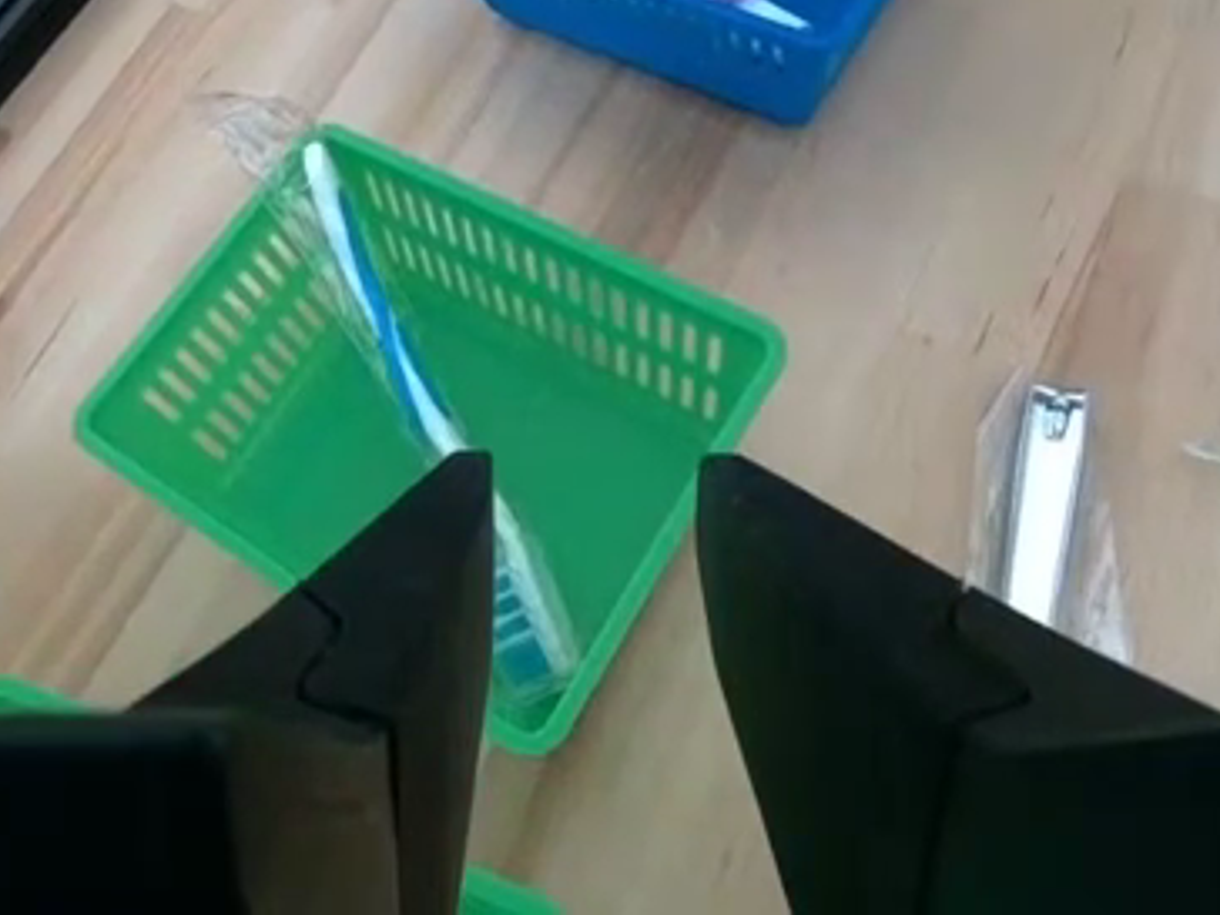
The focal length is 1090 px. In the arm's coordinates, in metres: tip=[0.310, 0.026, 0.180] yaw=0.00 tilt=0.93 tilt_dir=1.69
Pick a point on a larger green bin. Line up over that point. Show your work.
Larger green bin: at (601, 367)
Where the gripper would land: (671, 804)
Offset right in the image ≈ -0.009 m
Offset up in the image ≈ 0.114 m
Image right, in the arm's axes = (cos(yaw), sin(yaw)) = (cos(0.00), sin(0.00)) = (1.000, 0.000)
Image up, in the arm's axes = (-sin(yaw), cos(yaw)) = (0.000, 1.000)
Move = offset right × image right + offset up × image up = -0.009 × (1.000, 0.000) + 0.114 × (0.000, 1.000) = (-0.009, 0.114) m
Target = tip + move = (0.310, 0.026) + (-0.009, 0.114) = (0.301, 0.140) m
Distance to move = √((-0.009)² + 0.114²) = 0.114 m
Lined up already (within 0.02 m)? 0.114 ≥ 0.02, so no
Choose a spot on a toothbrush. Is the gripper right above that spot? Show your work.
Toothbrush: at (534, 648)
Where the gripper would land: (671, 804)
Offset right in the image ≈ -0.030 m
Offset up in the image ≈ 0.035 m
Image right, in the arm's axes = (cos(yaw), sin(yaw)) = (cos(0.00), sin(0.00)) = (1.000, 0.000)
Image up, in the arm's axes = (-sin(yaw), cos(yaw)) = (0.000, 1.000)
Move = offset right × image right + offset up × image up = -0.030 × (1.000, 0.000) + 0.035 × (0.000, 1.000) = (-0.030, 0.035) m
Target = tip + move = (0.310, 0.026) + (-0.030, 0.035) = (0.280, 0.061) m
Distance to move = √((-0.030)² + 0.035²) = 0.046 m
Lined up (within 0.02 m)? 0.046 ≥ 0.02, so no
